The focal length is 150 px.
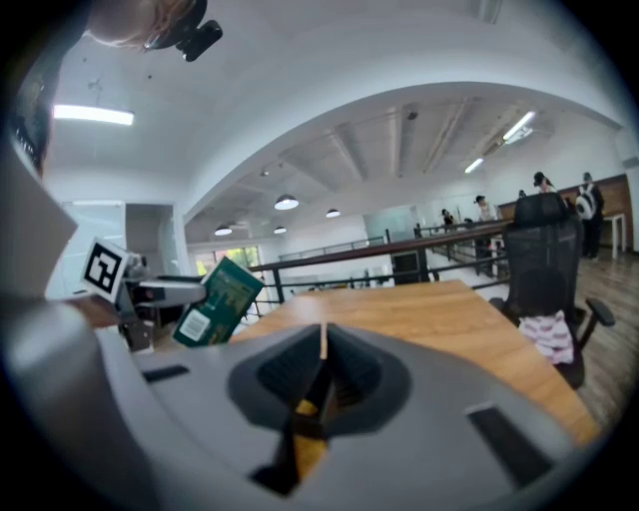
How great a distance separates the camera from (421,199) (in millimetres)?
5092

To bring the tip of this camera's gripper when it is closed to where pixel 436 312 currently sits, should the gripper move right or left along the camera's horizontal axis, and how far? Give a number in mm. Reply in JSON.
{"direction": "right", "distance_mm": 413}

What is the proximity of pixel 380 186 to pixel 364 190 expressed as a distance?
680mm

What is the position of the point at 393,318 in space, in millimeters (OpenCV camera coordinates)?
(254, 243, 492)

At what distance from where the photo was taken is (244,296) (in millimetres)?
235

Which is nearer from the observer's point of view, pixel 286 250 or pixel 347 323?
pixel 347 323

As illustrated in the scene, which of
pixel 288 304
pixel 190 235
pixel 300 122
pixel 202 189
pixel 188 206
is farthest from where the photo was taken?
pixel 190 235

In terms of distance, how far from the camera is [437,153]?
3582mm

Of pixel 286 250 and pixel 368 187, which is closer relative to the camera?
pixel 368 187

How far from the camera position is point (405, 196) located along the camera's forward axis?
17.490ft

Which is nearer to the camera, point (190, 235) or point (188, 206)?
point (188, 206)

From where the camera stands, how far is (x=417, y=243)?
2.965 feet

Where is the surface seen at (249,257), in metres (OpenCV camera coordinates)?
(-3.356, 0.257, 6.287)

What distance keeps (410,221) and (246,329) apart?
6588 millimetres

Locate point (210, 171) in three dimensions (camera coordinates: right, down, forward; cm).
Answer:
(-166.8, -118.9, 172.4)

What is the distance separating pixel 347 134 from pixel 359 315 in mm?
4229

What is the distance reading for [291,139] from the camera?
1.238 meters

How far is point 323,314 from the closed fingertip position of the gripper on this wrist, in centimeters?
58.6

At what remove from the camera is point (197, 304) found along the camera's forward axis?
0.576ft

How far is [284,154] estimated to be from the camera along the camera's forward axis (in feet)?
11.269

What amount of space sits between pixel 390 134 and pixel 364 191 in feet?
8.965

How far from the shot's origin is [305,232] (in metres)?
6.668

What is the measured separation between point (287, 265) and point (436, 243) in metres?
1.214

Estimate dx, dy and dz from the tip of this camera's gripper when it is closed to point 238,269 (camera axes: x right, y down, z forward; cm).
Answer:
(-13.6, -2.4, 12.1)

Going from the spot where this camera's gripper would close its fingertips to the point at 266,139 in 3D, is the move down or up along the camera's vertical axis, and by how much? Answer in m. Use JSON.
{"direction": "up", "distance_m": 1.190}

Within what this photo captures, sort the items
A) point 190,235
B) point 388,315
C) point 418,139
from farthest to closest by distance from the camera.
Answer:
point 190,235
point 418,139
point 388,315

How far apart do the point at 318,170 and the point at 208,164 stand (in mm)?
3614
